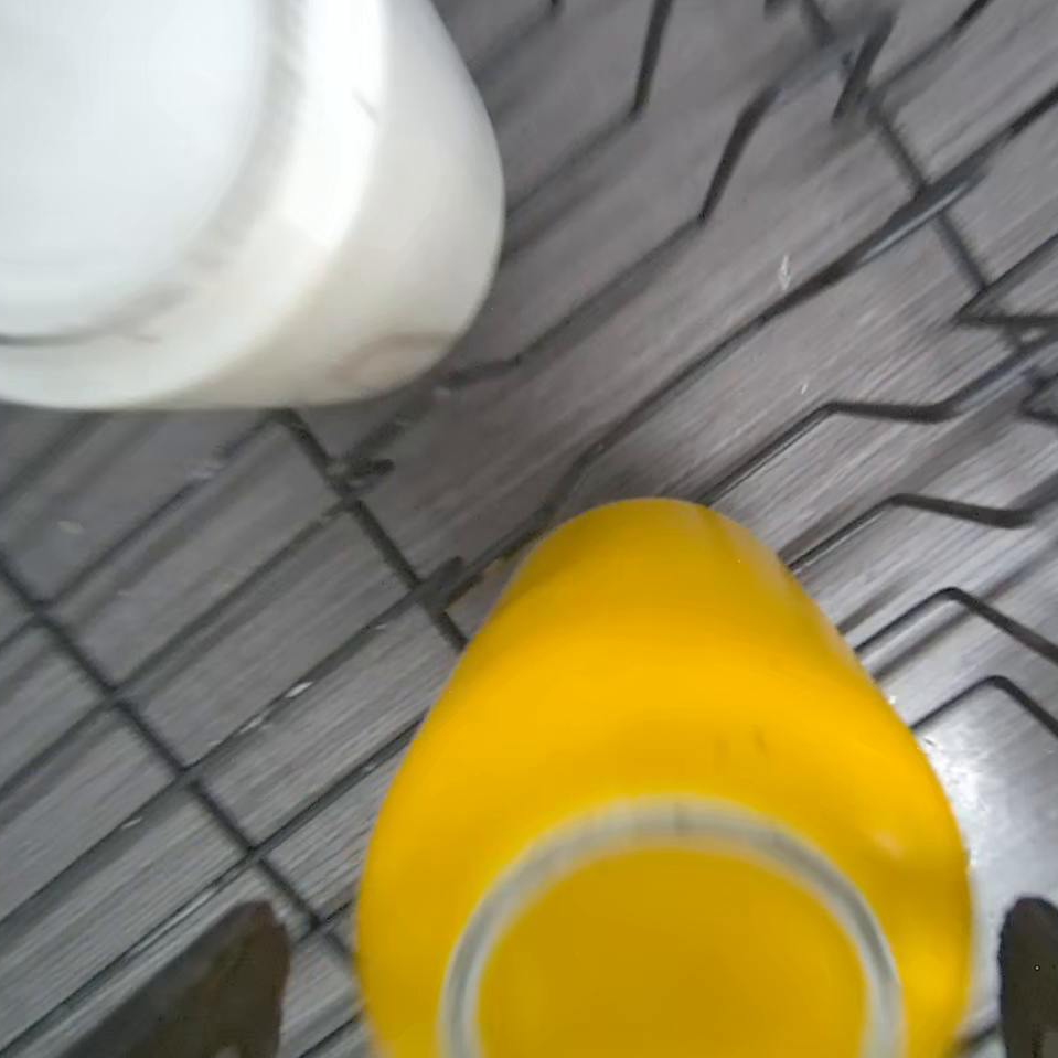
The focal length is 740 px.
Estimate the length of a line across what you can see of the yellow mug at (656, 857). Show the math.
Physical size ≈ 6.9 cm
Endpoints: (369, 857), (964, 857)
Size in the image = 964 - 369 = 595 px
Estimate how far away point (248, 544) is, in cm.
19.3
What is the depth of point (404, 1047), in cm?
8.0
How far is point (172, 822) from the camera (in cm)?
20.3
